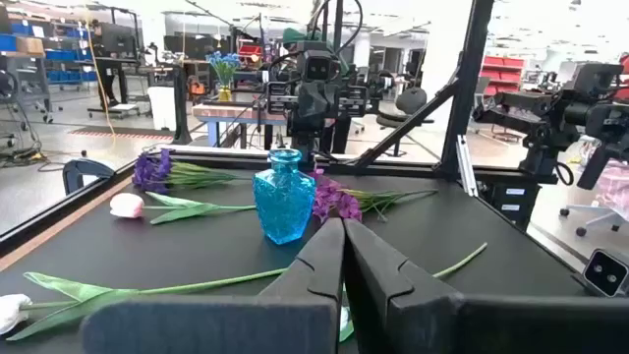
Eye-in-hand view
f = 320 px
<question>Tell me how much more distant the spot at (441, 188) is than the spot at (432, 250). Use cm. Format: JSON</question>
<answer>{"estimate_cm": 24.8}</answer>
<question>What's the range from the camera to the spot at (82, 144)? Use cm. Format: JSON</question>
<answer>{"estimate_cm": 386.2}</answer>
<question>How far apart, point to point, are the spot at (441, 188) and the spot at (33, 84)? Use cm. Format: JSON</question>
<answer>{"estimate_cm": 563.4}</answer>
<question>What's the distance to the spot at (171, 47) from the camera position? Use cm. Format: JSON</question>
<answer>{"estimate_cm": 465.6}</answer>
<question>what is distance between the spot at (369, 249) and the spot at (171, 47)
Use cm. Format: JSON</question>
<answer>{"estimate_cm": 542.3}</answer>
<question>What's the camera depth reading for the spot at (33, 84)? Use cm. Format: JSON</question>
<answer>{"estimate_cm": 430.0}</answer>
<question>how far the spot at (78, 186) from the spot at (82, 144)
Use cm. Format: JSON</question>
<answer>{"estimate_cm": 407.1}</answer>
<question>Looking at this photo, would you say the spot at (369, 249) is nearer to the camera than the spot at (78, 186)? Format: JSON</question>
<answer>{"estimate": true}</answer>
